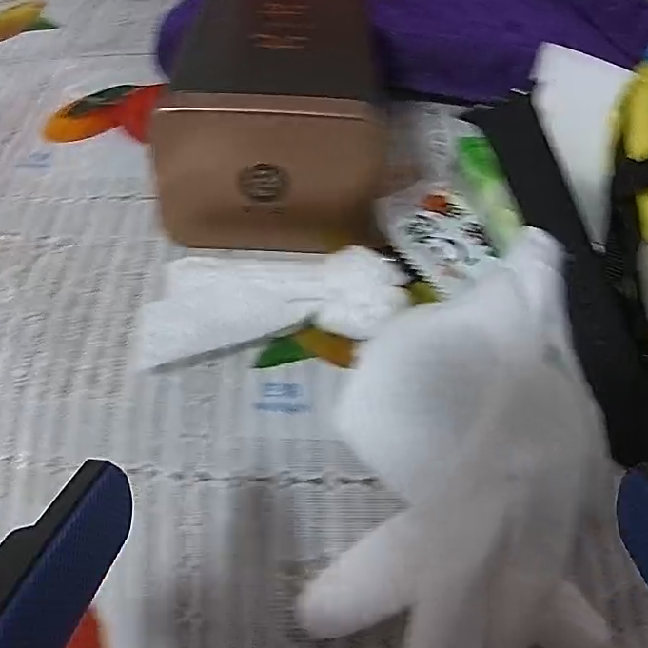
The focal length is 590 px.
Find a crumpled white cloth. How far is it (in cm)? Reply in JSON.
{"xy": [272, 301], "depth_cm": 19.6}
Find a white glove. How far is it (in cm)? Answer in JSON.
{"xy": [481, 448], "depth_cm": 13.3}
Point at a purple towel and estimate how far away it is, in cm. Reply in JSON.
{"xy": [462, 20], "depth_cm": 38.0}
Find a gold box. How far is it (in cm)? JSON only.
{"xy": [272, 125], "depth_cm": 18.0}
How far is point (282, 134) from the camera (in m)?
0.18
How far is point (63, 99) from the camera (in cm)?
26.8
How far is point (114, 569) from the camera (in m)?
0.14
